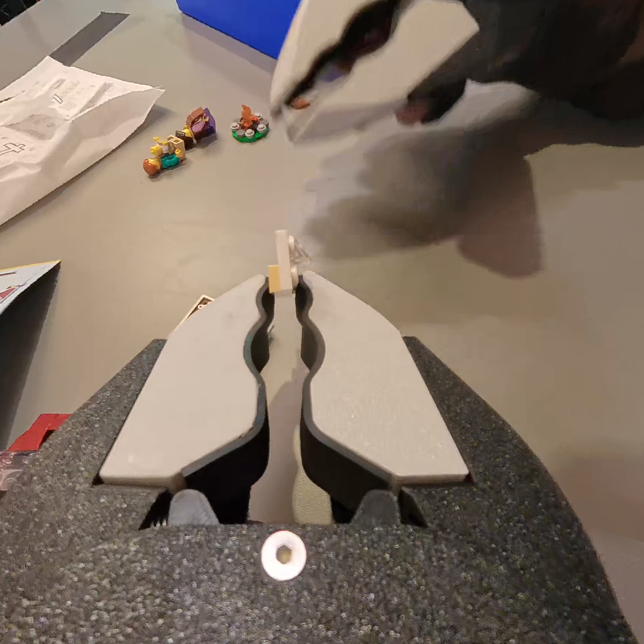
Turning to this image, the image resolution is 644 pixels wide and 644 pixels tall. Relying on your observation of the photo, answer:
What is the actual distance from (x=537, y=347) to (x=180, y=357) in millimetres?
183

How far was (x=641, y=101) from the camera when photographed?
271mm

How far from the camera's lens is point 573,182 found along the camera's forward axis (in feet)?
0.859

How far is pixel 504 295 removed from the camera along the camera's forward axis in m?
0.218

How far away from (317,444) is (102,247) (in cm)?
24.3

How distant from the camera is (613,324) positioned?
0.208 meters

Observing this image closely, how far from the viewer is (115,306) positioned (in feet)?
0.712

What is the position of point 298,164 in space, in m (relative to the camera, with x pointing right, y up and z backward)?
(-0.021, 0.124, -0.282)

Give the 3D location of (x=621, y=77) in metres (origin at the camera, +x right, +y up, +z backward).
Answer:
(0.195, 0.163, -0.257)

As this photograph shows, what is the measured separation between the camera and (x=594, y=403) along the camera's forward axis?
0.187 m

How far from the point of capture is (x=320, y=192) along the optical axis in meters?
0.265

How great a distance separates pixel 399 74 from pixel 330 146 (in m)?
0.134

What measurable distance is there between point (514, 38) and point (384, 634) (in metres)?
0.216

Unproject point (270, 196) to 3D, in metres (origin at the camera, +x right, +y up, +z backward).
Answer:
(-0.040, 0.093, -0.264)

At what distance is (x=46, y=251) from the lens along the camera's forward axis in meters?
0.241

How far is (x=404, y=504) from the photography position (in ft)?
0.212

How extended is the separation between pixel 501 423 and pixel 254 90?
373 mm
